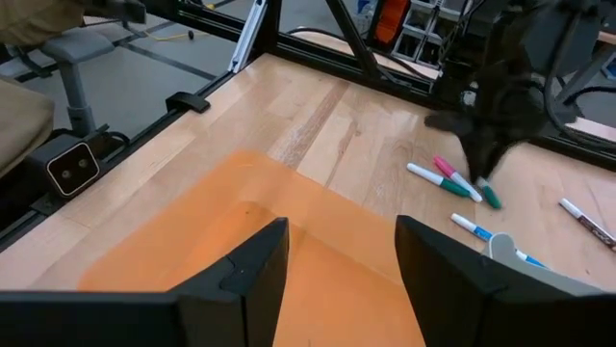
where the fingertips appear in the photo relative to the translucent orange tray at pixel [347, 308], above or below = above
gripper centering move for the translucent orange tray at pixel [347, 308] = right: 2.4 centimeters, down: 15.9 centimeters
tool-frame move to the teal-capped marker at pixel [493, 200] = right: 23.5 centimeters, down: 12.2 centimeters, forward: 28.0 centimeters
